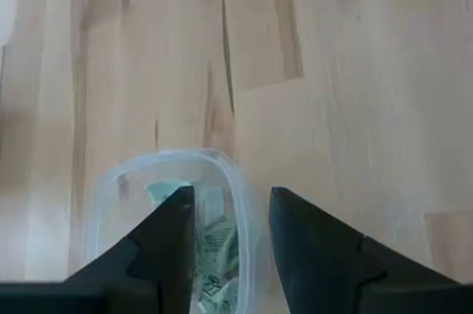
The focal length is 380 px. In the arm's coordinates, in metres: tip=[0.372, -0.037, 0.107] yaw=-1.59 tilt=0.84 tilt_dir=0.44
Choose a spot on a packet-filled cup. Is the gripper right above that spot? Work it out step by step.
Packet-filled cup: at (216, 263)
Spot straight below the gripper: (306, 239)
Error right in the image ≈ -0.042 m
Error up in the image ≈ -0.011 m
Image right, in the arm's axes = (cos(yaw), sin(yaw)) = (cos(-1.59), sin(-1.59)) = (-0.019, -1.000)
Image up, in the arm's axes = (-sin(yaw), cos(yaw)) = (1.000, -0.019)
Move = error right × image right + error up × image up = -0.042 × (-0.019, -1.000) + (-0.011) × (1.000, -0.019) = (-0.010, 0.042) m
Goal = tip + move = (0.372, -0.037) + (-0.010, 0.042) = (0.362, 0.005) m
Length of the move = √((-0.010)² + 0.042²) = 0.043 m
Lined up (within 0.02 m)? 0.043 ≥ 0.02, so no
